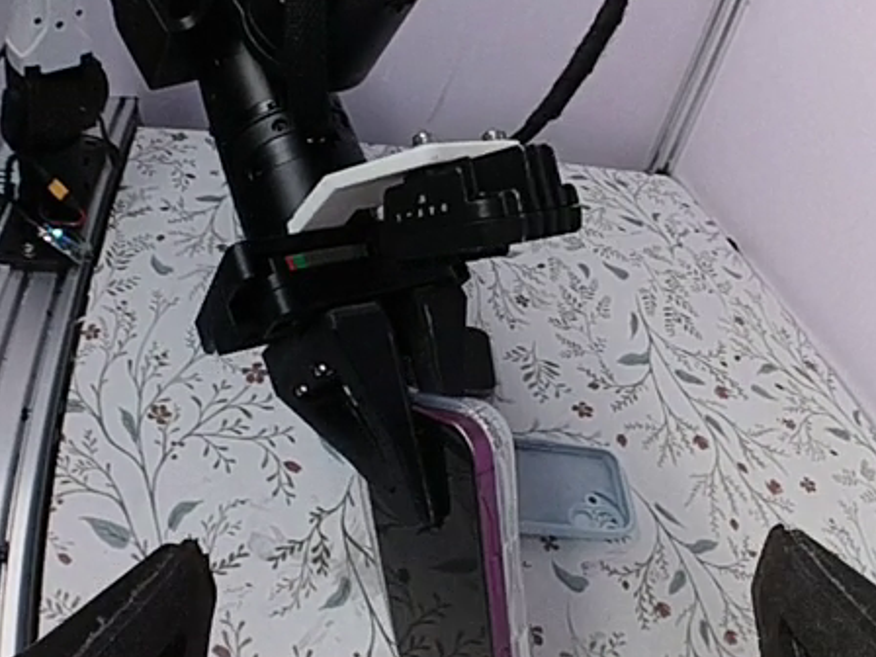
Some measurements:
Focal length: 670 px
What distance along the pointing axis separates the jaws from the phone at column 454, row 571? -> About 80 millimeters
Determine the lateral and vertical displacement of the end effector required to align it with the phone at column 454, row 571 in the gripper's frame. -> Left 7 millimeters, down 104 millimeters
